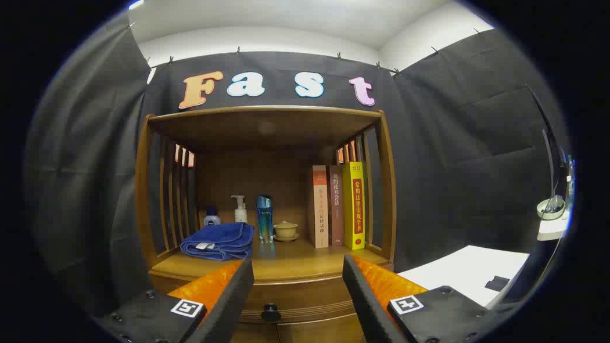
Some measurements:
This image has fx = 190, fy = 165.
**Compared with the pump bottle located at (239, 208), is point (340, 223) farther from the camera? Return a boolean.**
False

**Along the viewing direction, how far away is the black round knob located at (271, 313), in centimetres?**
Around 26.8 cm.

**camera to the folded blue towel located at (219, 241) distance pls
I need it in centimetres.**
Around 42.9 cm.

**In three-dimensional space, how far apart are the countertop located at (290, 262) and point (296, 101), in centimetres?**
Around 114.1 cm.

